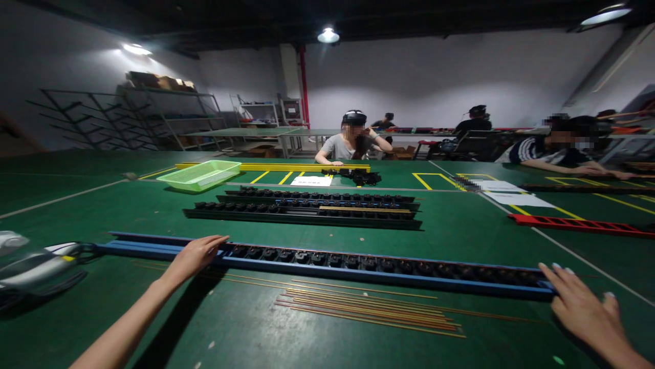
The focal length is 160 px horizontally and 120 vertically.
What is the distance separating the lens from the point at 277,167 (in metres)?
0.97

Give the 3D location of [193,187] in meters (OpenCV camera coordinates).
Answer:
(-0.664, 0.026, 0.770)

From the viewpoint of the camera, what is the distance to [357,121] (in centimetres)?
102.6

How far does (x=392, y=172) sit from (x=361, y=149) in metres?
0.43

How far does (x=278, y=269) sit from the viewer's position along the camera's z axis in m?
0.39

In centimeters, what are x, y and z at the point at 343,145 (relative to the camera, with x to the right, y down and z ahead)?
(10.1, -39.6, 126.2)

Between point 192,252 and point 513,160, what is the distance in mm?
1886

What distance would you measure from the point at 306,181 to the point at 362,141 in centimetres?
68.1

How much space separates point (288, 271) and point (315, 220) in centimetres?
19.4

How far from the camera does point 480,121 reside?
6.439 ft

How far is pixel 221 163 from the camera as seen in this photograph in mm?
1003

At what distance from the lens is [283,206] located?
607 millimetres

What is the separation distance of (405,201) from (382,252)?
0.28m

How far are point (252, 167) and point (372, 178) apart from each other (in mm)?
717

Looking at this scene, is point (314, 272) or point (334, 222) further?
point (334, 222)

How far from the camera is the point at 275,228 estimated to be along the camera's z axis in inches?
21.47

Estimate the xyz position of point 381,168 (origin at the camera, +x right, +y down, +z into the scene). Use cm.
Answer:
(32.2, -12.9, 103.3)

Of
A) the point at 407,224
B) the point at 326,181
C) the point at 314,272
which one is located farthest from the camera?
the point at 326,181

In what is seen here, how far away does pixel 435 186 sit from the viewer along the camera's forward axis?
2.699ft

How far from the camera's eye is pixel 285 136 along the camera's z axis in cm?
269.5

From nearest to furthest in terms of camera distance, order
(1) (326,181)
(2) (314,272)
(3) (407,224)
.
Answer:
(2) (314,272) < (3) (407,224) < (1) (326,181)
